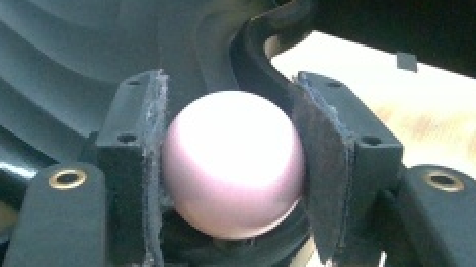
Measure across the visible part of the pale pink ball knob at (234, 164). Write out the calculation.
True span ≈ 2.8 cm
Edge pixels: (163, 164), (302, 164)
Span in the image = 302 − 163 = 139 px
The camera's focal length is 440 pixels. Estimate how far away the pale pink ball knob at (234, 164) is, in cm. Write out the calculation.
Depth = focal length × true span / span in the image = 440 × 2.8 / 139 = 8.9 cm
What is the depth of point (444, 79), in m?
0.457
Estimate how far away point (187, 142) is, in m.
0.087
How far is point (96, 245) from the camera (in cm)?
5.7
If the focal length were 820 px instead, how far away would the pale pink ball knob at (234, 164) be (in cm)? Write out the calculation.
Depth = focal length × true span / span in the image = 820 × 2.8 / 139 = 16.5 cm
